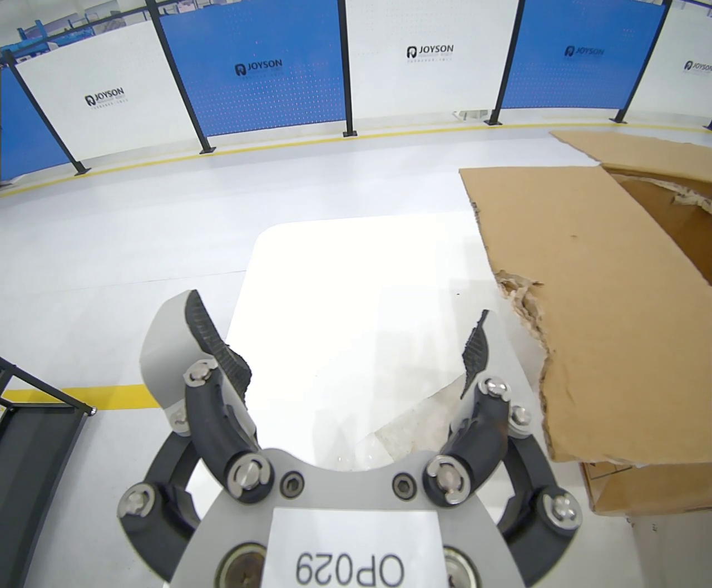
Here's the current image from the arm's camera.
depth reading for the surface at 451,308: 0.33 m
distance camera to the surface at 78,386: 1.08 m
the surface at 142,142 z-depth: 2.49 m
